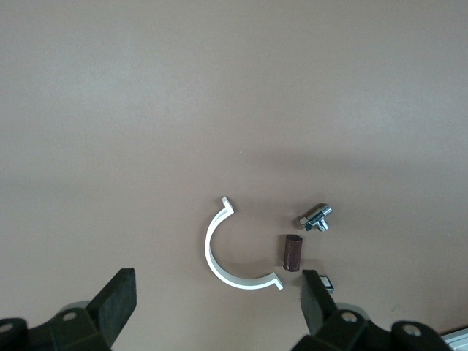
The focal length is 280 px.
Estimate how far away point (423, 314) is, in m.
0.571
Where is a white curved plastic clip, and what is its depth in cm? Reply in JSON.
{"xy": [249, 284], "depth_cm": 51.8}
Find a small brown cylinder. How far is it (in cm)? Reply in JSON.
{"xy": [291, 263], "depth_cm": 50.7}
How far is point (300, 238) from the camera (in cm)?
50.8
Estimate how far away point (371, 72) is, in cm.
47.1
